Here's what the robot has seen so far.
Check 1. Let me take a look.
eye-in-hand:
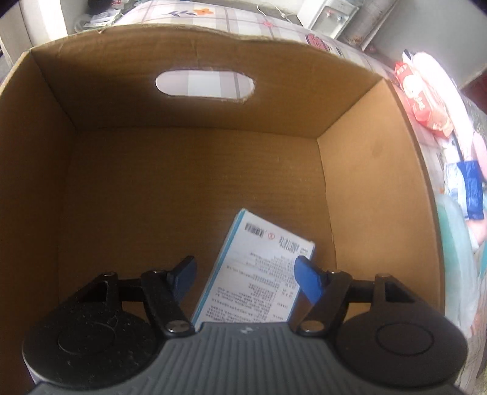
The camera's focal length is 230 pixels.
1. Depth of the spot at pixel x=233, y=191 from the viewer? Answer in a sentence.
The photo places the spot at pixel x=233, y=191 at a depth of 8.1 inches.
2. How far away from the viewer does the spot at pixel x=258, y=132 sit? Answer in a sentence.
From where the picture was taken, the spot at pixel x=258, y=132 is about 8.9 inches away.
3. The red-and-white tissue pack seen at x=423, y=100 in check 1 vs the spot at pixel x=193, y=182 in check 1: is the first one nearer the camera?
no
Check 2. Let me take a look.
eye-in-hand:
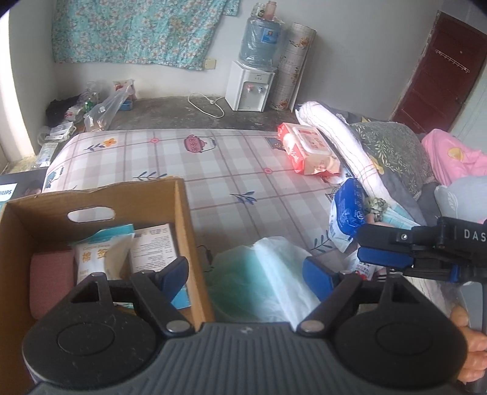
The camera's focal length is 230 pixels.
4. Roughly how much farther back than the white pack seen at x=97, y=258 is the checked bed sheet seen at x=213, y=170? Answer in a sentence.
Compared with the white pack seen at x=97, y=258, the checked bed sheet seen at x=213, y=170 is farther from the lens by 8.9 inches.
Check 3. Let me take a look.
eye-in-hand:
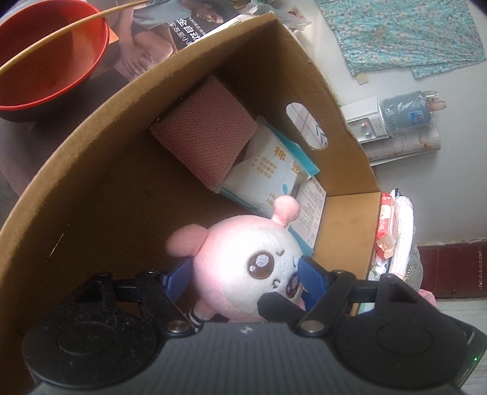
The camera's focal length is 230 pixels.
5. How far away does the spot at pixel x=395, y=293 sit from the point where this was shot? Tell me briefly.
The depth of the spot at pixel x=395, y=293 is 3.0 inches.
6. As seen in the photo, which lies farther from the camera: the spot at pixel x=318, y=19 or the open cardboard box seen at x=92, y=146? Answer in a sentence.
Comparing the spot at pixel x=318, y=19 with the open cardboard box seen at x=92, y=146, the object at greater depth is the spot at pixel x=318, y=19.
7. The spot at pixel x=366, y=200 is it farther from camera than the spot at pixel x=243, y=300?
yes
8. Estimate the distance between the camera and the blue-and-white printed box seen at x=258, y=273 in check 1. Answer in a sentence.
The photo places the blue-and-white printed box seen at x=258, y=273 in check 1 at a depth of 7.0 inches.
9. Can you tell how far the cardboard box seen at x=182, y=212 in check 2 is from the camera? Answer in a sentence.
The cardboard box seen at x=182, y=212 in check 2 sits 9.7 inches from the camera.
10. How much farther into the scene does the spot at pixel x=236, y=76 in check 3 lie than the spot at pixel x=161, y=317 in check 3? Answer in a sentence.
The distance from the camera to the spot at pixel x=236, y=76 in check 3 exceeds that to the spot at pixel x=161, y=317 in check 3 by 6.9 inches.
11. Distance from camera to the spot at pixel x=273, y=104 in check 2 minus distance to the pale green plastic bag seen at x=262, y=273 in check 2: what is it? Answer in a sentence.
The depth of the spot at pixel x=273, y=104 in check 2 exceeds that of the pale green plastic bag seen at x=262, y=273 in check 2 by 60.6 inches.
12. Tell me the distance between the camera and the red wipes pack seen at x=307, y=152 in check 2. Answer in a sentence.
From where the picture was taken, the red wipes pack seen at x=307, y=152 in check 2 is about 19.7 inches away.
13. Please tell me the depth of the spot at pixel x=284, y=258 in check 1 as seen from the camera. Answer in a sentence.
The camera is separated from the spot at pixel x=284, y=258 in check 1 by 7.4 inches.
